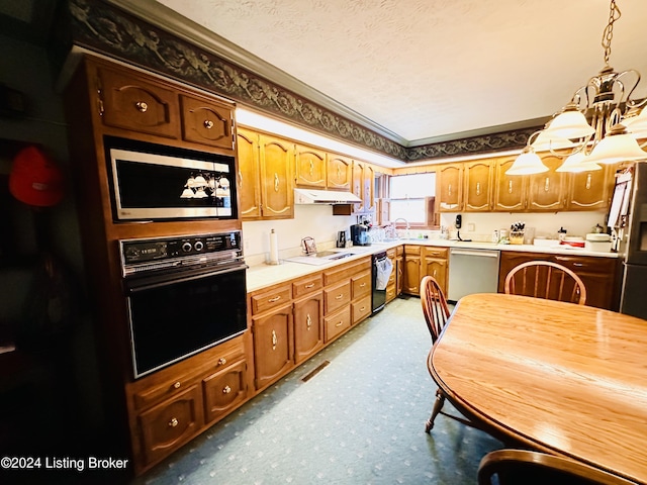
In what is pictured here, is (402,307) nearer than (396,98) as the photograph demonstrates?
No

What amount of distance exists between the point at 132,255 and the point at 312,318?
65.8 inches

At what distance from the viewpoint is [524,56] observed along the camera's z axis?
193cm

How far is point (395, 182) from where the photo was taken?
497cm

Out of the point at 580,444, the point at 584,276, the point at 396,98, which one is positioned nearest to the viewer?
the point at 580,444

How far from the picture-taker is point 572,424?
2.82 feet

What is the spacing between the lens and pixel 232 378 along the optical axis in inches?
74.1

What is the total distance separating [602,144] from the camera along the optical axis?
126cm

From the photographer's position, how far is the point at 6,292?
1500mm

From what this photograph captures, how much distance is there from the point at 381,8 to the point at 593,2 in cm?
112

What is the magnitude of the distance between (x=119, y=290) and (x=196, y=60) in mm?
1422

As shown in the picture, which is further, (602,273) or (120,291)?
(602,273)

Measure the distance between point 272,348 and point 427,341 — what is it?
5.83ft

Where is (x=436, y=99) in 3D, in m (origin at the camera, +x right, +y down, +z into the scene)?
(1.13, -1.43, 2.69)

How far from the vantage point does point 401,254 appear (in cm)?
441

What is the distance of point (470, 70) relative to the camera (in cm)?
212

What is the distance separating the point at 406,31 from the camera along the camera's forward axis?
65.2 inches

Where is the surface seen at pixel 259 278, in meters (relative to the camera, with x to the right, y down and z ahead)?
(-0.54, 0.30, 2.26)

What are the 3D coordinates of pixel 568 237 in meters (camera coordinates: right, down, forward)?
(3.34, -0.06, 3.66)

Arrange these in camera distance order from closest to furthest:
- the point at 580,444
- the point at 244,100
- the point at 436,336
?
the point at 580,444
the point at 436,336
the point at 244,100

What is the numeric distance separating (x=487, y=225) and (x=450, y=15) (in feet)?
11.4

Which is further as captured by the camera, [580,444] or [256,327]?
[256,327]

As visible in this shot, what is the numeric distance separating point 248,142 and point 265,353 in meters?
1.77
